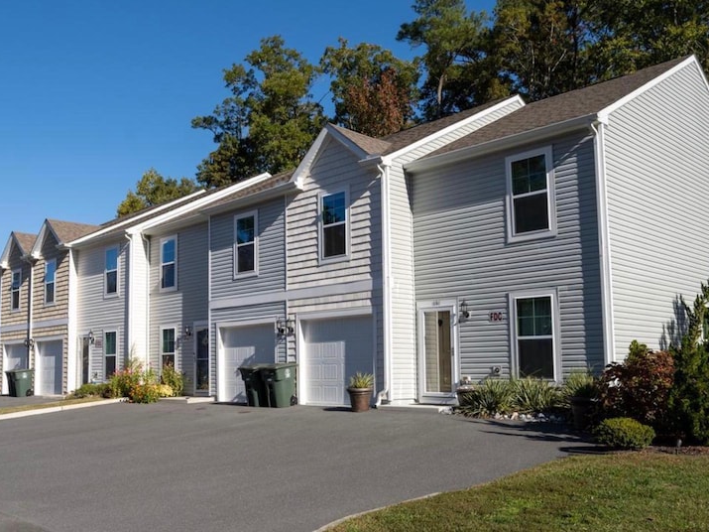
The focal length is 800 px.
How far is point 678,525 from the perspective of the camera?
23.3ft

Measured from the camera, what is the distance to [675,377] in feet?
37.6

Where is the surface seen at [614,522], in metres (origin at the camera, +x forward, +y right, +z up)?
(7.21, 2.31, -2.28)

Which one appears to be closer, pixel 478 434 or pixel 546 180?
pixel 478 434

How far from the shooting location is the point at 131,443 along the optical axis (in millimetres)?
13933

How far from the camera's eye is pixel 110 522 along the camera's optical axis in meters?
8.09

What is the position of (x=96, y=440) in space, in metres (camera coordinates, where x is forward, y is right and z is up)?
(14.53, -4.72, -3.18)

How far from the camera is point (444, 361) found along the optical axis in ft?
56.6

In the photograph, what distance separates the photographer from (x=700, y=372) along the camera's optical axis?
11.3 meters

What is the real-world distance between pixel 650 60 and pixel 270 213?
56.4 ft

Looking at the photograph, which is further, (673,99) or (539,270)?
(673,99)

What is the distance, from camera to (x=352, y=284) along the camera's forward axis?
713 inches

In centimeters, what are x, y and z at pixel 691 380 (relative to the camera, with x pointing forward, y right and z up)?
(1126, 466, -158)

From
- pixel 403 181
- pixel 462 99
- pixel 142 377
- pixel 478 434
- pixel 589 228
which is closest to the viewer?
pixel 478 434

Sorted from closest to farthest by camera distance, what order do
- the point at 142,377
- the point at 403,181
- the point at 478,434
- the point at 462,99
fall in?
the point at 478,434 → the point at 403,181 → the point at 142,377 → the point at 462,99

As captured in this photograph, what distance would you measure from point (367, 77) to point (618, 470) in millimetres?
33360

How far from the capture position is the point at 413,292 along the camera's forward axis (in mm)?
17881

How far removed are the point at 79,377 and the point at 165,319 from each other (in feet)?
17.9

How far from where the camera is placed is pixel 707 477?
9.05 meters

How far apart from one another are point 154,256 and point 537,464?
58.8ft

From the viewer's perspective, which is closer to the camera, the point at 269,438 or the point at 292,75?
the point at 269,438

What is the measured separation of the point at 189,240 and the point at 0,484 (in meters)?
14.4

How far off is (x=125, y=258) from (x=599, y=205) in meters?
16.2
